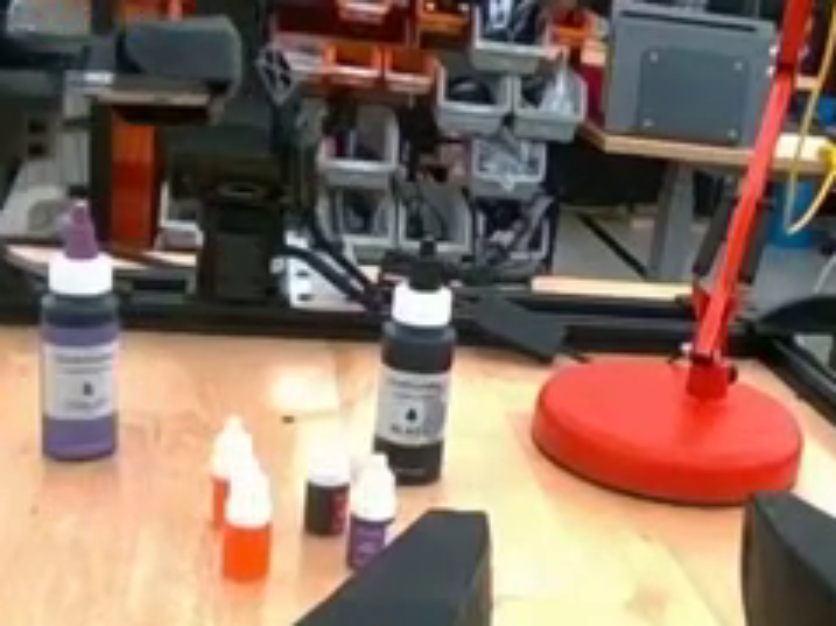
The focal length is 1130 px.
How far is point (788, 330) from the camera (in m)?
0.798
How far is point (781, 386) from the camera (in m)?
0.746
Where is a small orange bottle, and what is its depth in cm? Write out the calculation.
Pixel: (250, 491)
Edges: (246, 463), (246, 582)
Size in pixels = 582 - 463 = 119 px
True size ≈ 4.7 cm
Depth = focal length × true size / size in pixels = 1130 × 4.7 / 119 = 44.6 cm
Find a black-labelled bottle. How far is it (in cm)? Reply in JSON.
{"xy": [421, 337], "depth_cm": 52.6}
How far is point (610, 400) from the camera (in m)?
0.619
